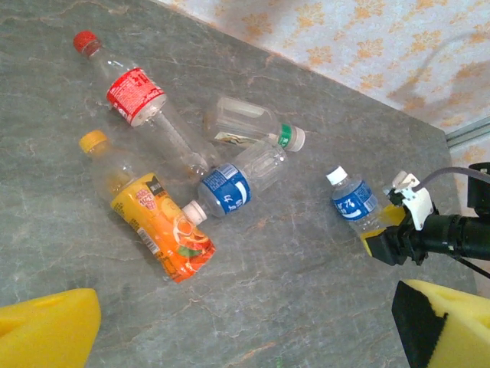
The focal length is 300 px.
If the gripper moved left, as seen from its wrist camera, would that carry it toward the white cap at [194, 212]?
Answer: yes
From the camera's view, would pushing the orange bottle at [133, 191] on its right side make it slide toward the white-capped bottle at [235, 122]?
Answer: no
If the arm carries something sideways from the white-capped bottle at [235, 122] to the orange-label bottle at [145, 205], which direction does it move across the picture, right or left?
Answer: left
Which half, top or bottom, does the orange-label bottle at [145, 205] occupy after the frame is given a three-quarter turn anticlockwise?
Answer: top
